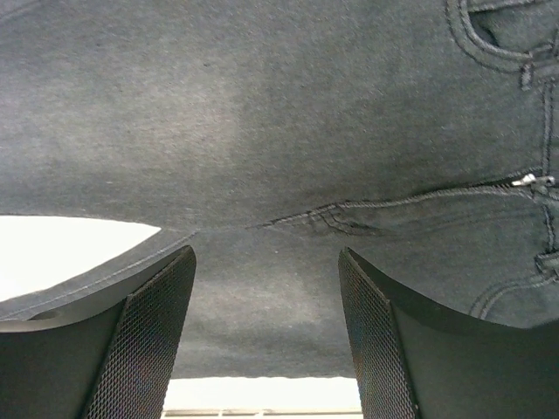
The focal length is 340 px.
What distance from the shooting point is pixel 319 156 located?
215mm

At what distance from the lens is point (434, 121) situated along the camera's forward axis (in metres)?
0.195

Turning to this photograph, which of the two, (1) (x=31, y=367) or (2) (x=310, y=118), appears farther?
(2) (x=310, y=118)

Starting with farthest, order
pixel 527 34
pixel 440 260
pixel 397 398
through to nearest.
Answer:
1. pixel 440 260
2. pixel 527 34
3. pixel 397 398

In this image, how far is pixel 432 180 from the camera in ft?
0.687

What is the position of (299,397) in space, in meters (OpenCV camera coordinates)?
(0.019, 0.200, 0.373)

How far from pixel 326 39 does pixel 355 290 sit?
0.148 m

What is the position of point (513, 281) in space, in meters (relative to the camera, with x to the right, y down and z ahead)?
(0.151, 0.042, 0.219)

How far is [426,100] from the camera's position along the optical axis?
0.192 meters

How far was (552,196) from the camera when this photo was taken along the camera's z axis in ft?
0.648

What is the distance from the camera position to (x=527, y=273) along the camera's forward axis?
0.216 metres

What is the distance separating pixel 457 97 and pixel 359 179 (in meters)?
0.071

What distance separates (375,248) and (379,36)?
13.2cm

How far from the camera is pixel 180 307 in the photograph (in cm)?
13.0

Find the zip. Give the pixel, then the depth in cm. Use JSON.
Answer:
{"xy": [528, 181], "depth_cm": 19.8}

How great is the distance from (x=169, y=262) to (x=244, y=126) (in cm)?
12.3

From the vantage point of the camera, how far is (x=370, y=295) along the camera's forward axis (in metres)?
0.098

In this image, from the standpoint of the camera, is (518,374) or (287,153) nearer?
(518,374)
